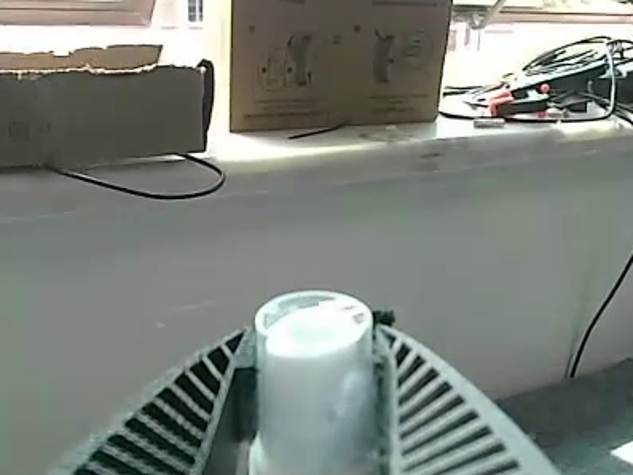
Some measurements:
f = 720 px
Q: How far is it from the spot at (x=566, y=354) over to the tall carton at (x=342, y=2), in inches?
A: About 15.9 inches apart.
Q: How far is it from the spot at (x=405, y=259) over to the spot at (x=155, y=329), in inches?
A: About 8.0 inches apart.
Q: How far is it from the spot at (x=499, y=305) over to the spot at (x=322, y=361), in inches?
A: About 21.0 inches apart.
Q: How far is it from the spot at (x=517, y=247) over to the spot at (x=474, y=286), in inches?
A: About 2.0 inches apart.
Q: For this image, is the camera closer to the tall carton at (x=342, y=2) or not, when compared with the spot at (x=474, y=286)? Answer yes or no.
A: Yes.
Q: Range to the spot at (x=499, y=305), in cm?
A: Close to 63.2 centimeters.
